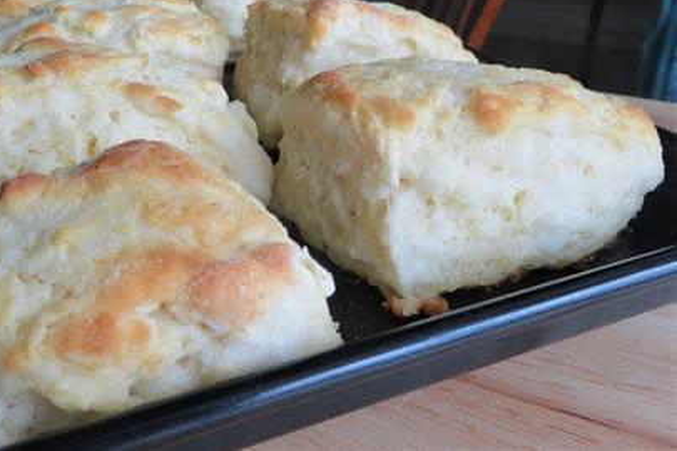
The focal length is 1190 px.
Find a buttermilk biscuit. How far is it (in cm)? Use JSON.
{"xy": [457, 172], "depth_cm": 24.4}
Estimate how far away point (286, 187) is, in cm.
26.1
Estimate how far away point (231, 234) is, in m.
0.228
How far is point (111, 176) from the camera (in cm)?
23.4
